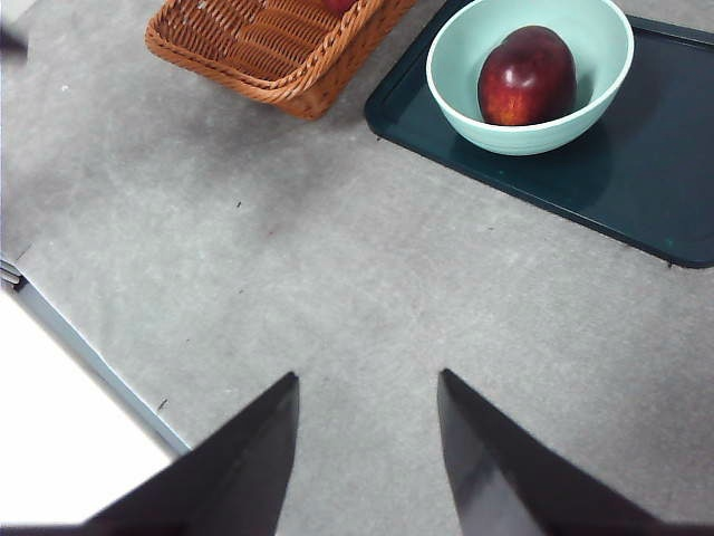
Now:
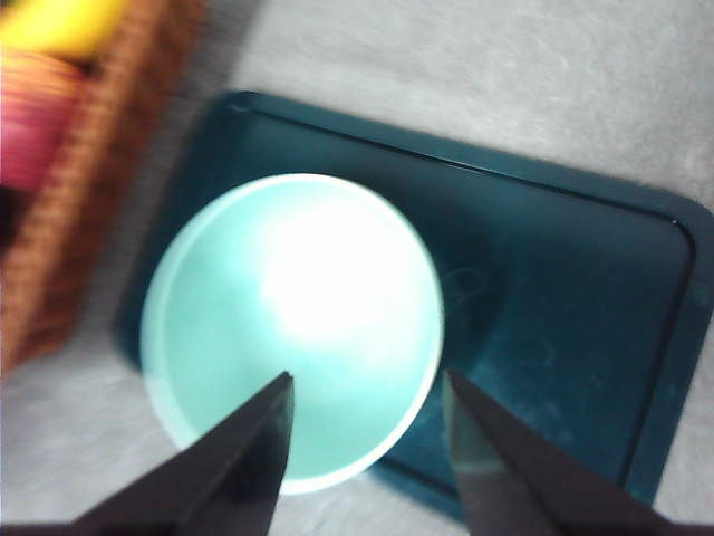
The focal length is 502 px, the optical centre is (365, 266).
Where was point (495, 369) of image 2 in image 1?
[649, 143]
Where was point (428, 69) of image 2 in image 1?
out of view
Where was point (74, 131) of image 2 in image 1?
out of view
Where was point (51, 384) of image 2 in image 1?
[307, 137]
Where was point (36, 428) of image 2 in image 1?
[289, 160]
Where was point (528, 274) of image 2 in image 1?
[683, 93]
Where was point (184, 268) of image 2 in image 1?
[457, 31]
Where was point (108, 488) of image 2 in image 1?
[335, 197]
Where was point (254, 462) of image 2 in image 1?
on the gripper
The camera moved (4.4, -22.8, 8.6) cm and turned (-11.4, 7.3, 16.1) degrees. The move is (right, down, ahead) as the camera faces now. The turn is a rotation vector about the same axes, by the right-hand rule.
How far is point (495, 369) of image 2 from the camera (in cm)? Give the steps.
In image 1: (649, 143)
Lens distortion: small
Corrected for the turn = (649, 143) rotated by (11.4, -7.3, -16.1) degrees = (531, -27)
Parallax in y = -27 - 369 = -396 px
Pixels from centre = -27 - 266 = -293 px
Depth = (focal length * move down - pixels from centre * move ahead) / parallax = (502 * (-22.8) - (-293) * 8.6) / (-396) = (-11445.6 - (-2519.8)) / (-396) = -8925.8 / (-396) = 22.5 cm
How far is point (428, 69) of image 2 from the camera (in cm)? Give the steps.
In image 1: out of view, so can't triangulate
Depth by eye: about 26.3 cm
